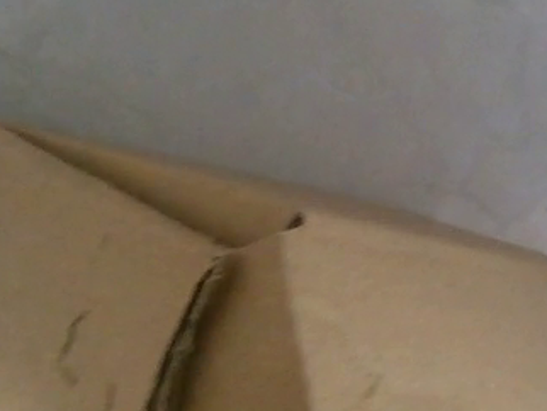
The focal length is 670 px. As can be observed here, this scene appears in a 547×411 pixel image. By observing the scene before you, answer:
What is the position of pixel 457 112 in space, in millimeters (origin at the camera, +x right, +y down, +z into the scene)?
(106, -53, 381)

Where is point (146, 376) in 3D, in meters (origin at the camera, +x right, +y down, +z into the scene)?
(-0.019, 0.026, 0.102)

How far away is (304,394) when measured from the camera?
8.8 cm

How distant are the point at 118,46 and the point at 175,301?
166 millimetres

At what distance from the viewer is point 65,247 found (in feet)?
0.414

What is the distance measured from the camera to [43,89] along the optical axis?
0.234 meters

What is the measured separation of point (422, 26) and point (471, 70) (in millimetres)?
54

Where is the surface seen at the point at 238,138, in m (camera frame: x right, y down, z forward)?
(-0.014, -0.028, 0.290)

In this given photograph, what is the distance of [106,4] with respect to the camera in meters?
0.239

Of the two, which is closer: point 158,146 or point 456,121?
point 158,146

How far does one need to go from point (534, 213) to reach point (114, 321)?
0.425 m

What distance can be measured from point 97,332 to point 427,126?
285 mm

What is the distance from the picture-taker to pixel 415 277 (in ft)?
0.372

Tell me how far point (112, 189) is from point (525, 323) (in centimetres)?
9.2

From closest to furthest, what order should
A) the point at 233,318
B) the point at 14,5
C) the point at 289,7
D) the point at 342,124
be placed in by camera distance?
the point at 233,318, the point at 14,5, the point at 289,7, the point at 342,124

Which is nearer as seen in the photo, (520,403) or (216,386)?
(216,386)

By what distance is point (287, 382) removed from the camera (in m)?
0.090

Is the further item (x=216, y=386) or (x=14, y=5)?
(x=14, y=5)

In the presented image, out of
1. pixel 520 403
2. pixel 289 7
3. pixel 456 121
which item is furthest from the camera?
pixel 456 121

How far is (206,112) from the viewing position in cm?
27.6

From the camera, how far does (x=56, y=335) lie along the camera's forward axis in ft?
0.405

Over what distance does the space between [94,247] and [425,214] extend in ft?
0.977

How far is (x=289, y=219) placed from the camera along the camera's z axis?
0.102 m
